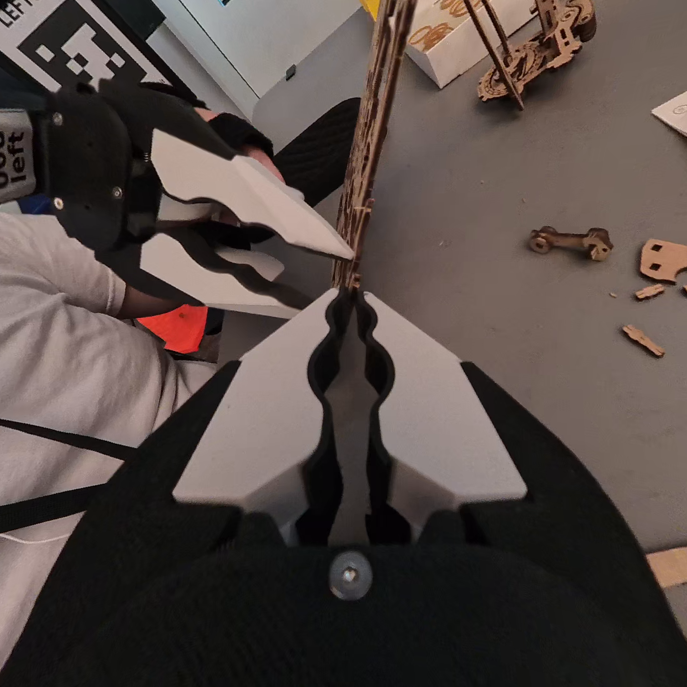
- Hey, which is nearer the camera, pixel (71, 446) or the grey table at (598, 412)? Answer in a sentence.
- That's the grey table at (598, 412).
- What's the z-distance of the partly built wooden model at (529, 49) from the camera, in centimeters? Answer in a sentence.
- The camera is 23.4 centimeters from the partly built wooden model at (529, 49).
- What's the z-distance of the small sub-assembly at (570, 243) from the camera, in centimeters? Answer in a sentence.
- The depth is 17.0 centimeters.
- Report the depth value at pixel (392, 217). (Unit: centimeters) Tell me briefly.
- 27.0 centimeters, roughly.
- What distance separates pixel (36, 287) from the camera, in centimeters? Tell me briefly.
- About 31.6 centimeters.
